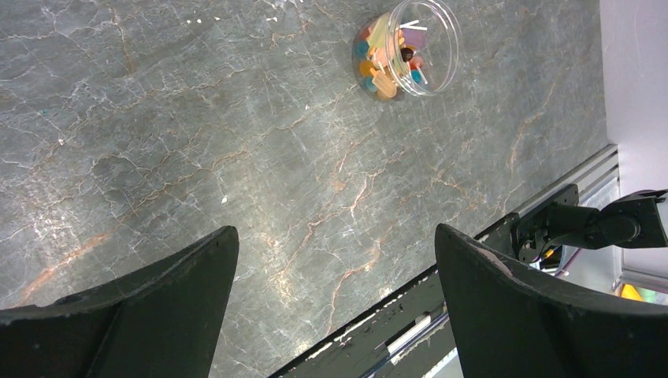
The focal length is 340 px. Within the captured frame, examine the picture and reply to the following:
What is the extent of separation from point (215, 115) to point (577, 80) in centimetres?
60.9

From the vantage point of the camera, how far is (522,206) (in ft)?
1.66

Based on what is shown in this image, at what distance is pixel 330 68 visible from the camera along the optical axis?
30.7 centimetres

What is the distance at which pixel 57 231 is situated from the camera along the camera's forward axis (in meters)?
0.21

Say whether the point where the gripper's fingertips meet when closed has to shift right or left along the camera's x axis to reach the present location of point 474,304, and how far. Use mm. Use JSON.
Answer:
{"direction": "right", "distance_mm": 44}

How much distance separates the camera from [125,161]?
22.6cm

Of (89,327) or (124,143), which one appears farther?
(124,143)

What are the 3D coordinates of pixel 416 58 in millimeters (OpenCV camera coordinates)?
(81, -139, 358)

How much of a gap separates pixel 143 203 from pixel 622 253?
0.92 metres

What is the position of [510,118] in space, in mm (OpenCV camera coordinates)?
(237, -100, 470)

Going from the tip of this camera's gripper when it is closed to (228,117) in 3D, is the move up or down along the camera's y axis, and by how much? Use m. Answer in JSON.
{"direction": "up", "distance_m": 0.074}

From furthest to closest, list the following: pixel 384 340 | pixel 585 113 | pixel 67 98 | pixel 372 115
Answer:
pixel 585 113
pixel 384 340
pixel 372 115
pixel 67 98

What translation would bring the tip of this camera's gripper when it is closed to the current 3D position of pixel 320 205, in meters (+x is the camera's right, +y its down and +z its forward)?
(-0.015, -0.005, 0.163)

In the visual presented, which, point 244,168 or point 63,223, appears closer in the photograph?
point 63,223

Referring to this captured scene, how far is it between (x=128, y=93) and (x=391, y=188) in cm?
24.5

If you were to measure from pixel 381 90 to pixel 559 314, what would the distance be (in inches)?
11.27

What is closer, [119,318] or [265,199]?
[119,318]

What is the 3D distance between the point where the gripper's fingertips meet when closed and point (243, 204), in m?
0.14

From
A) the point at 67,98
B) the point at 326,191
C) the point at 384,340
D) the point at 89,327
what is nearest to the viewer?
the point at 89,327

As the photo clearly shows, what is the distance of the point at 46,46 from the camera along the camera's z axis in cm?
20.0

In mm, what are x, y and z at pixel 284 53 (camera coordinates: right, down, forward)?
(-45, -113, 283)

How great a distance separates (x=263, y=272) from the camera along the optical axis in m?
0.29

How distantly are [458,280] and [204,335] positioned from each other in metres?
0.09

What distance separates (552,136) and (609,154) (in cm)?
23.3

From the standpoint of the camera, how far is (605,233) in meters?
0.45

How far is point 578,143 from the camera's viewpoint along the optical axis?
1.948 feet

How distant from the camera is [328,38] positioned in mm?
304
